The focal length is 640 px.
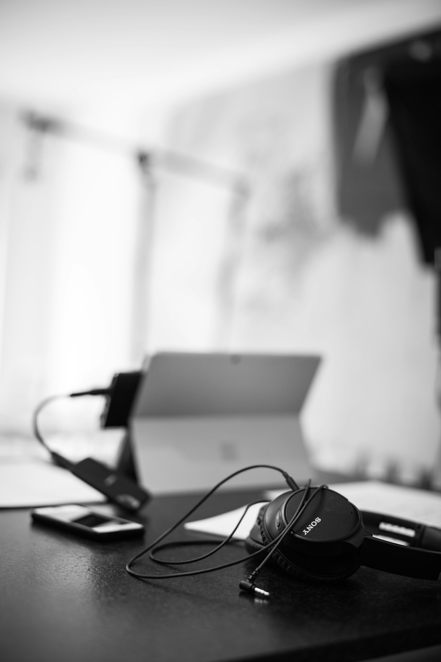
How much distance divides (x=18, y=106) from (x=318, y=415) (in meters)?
3.18

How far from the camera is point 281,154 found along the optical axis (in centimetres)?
397

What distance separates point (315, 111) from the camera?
3777 mm

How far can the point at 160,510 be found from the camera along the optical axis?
1093mm

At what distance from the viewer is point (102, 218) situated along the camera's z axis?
4535 millimetres

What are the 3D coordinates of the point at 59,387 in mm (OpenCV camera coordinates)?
(-1111, 392, 4398)

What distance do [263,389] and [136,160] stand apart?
3.13m

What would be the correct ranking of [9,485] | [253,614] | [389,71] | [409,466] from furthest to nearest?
[409,466]
[389,71]
[9,485]
[253,614]

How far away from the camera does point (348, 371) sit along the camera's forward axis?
3523 mm

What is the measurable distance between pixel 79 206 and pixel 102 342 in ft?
3.33

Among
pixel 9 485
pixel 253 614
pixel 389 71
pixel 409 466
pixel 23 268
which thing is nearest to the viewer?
pixel 253 614

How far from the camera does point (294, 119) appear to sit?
3.90m

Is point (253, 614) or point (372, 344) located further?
point (372, 344)

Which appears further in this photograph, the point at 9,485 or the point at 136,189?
the point at 136,189

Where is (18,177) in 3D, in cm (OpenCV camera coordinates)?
(-130, -99, 410)

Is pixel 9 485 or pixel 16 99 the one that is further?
pixel 16 99

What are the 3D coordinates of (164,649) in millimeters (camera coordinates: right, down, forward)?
(-47, 267, 532)

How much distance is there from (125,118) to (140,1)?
183cm

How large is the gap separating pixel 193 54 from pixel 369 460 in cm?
266

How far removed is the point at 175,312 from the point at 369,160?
1.75 meters

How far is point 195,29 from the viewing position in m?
3.59

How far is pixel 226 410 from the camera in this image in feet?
4.61

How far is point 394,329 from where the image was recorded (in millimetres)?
3324
